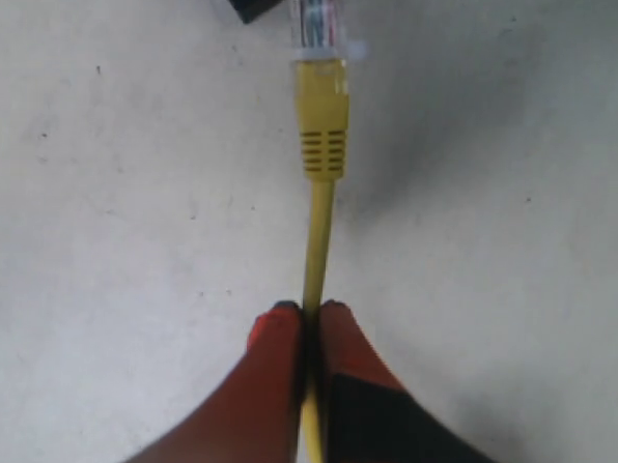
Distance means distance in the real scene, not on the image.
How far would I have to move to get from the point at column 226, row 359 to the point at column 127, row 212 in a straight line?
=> Approximately 5.5cm.
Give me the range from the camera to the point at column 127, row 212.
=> That's 15.2cm.
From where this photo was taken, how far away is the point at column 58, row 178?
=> Around 14.9cm.
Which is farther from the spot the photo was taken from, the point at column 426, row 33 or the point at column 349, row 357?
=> Farther: the point at column 426, row 33
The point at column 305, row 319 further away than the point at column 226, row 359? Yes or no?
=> no
